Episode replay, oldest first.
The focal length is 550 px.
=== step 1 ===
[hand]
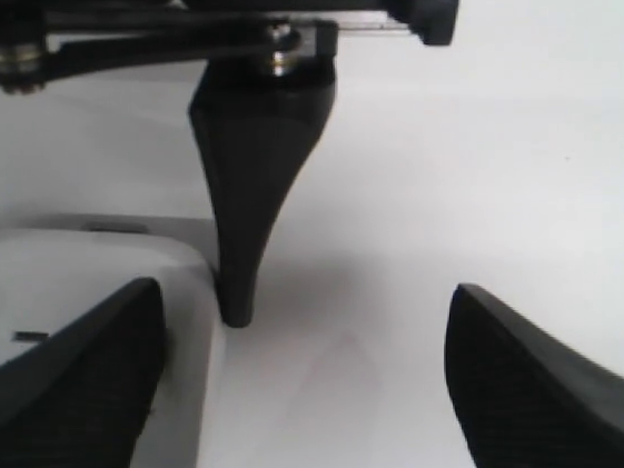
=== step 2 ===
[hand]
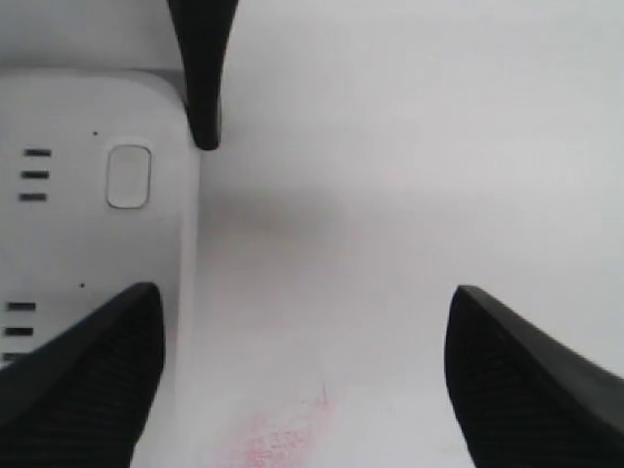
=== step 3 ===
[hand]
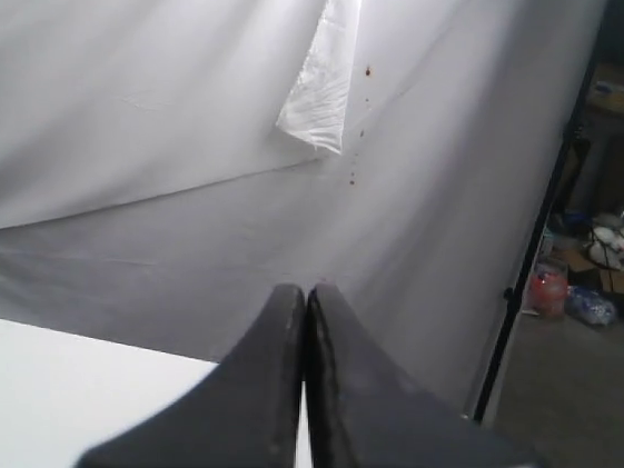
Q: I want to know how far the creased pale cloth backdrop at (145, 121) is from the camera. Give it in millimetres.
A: around 1227 millimeters
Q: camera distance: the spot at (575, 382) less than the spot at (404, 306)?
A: no
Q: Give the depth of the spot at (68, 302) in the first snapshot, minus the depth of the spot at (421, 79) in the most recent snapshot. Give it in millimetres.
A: -1122 millimeters
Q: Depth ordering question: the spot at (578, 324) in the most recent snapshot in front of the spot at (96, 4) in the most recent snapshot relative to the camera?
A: no
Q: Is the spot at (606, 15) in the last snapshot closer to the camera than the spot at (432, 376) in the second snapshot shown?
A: no
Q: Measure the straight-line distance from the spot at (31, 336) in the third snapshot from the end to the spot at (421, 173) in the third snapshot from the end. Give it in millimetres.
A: around 107 millimeters
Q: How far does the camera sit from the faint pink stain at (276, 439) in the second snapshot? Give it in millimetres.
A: around 175 millimeters
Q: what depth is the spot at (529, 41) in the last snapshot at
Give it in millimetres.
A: around 1209 millimeters
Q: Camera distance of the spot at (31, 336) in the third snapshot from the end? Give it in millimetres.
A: around 116 millimeters
